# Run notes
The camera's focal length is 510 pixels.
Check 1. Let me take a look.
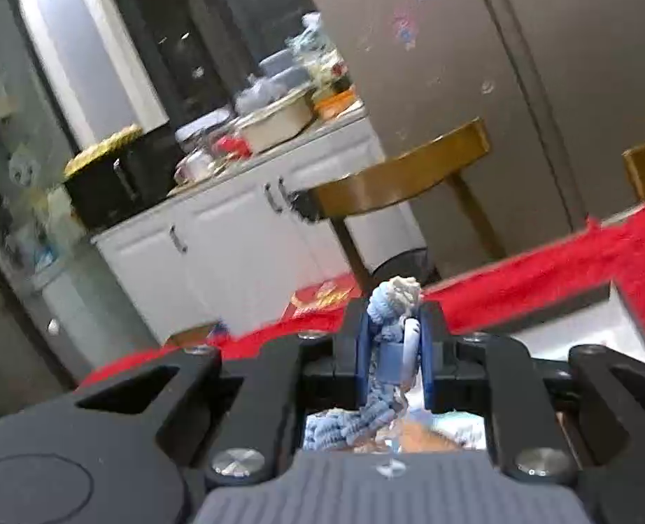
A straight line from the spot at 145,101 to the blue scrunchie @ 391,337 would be 239 centimetres long.
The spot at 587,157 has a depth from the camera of 123 centimetres.
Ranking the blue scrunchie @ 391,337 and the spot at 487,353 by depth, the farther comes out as the blue scrunchie @ 391,337.
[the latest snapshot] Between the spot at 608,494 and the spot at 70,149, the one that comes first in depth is the spot at 608,494.
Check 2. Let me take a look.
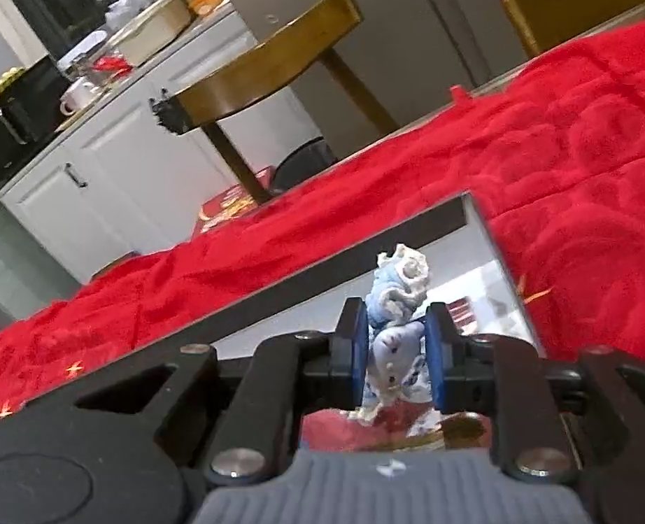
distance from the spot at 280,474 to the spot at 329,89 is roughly 123 centimetres
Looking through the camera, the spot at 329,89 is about 121 centimetres away.
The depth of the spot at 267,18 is 110 centimetres.
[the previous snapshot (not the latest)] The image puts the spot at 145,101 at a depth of 224 centimetres.
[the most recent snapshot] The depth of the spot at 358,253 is 22 centimetres.
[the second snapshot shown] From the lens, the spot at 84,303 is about 44 centimetres away.
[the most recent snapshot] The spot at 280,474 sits 6 centimetres from the camera.
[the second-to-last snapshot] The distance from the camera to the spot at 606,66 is 111 centimetres.
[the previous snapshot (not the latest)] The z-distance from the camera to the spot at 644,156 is 50 centimetres.
